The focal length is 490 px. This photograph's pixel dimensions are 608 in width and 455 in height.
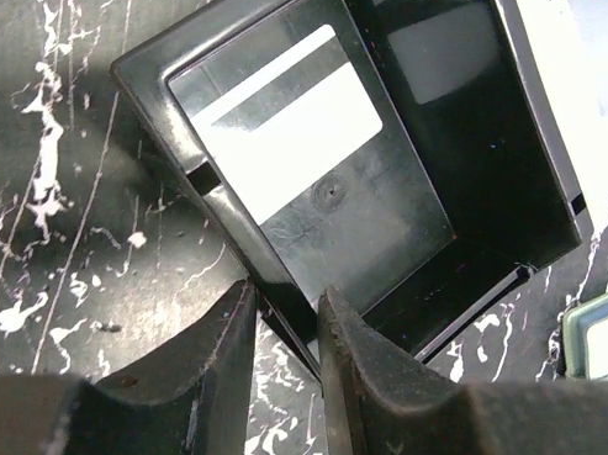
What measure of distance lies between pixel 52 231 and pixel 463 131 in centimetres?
17.0

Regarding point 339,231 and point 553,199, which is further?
point 339,231

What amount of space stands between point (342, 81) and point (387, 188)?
5.5 cm

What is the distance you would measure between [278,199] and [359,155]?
0.044m

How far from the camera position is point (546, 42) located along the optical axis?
0.170 meters

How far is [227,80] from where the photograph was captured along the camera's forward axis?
0.643 ft

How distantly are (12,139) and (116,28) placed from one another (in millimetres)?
56

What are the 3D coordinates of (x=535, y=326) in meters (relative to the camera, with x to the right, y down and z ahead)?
(0.145, 0.062, 0.304)

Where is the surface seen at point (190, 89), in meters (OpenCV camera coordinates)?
(-0.045, -0.055, 0.191)

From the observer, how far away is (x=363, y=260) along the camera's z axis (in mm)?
237

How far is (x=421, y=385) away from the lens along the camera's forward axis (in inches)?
2.91

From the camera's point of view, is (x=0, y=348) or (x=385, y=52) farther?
(x=385, y=52)

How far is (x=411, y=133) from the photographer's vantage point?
233 mm

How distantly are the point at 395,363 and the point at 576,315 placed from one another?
0.276m

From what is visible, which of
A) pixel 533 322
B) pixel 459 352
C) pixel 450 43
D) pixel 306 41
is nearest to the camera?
pixel 450 43

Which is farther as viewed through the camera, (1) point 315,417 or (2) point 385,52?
(1) point 315,417

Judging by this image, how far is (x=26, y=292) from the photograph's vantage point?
183mm

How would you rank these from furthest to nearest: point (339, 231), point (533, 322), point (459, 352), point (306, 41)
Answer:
point (533, 322), point (459, 352), point (339, 231), point (306, 41)

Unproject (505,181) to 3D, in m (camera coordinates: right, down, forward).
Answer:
(0.083, -0.019, 0.203)

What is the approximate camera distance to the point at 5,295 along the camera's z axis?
0.592 ft

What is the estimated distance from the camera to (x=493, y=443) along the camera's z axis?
0.031m

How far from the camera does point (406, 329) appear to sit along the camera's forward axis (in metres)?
0.219

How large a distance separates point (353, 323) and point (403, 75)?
140mm
